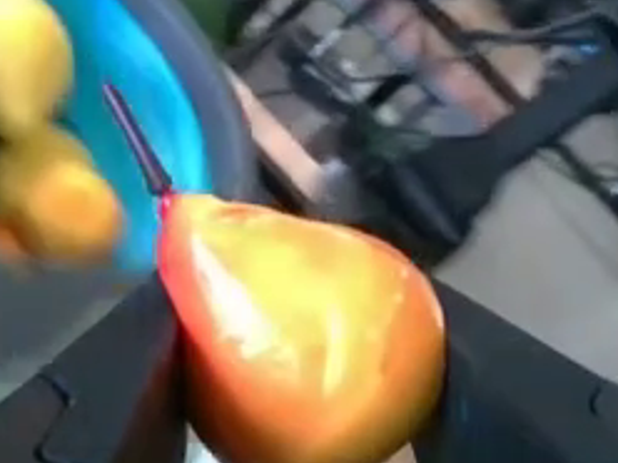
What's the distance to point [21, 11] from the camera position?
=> Depth: 24.4 cm.
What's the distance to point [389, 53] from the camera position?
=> Depth: 165.9 cm.
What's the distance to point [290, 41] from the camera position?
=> Depth: 283.4 cm.
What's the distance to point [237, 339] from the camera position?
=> Depth: 8.1 cm.
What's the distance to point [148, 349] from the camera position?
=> Depth: 8.0 cm.
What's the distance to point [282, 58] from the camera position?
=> Depth: 284.5 cm.
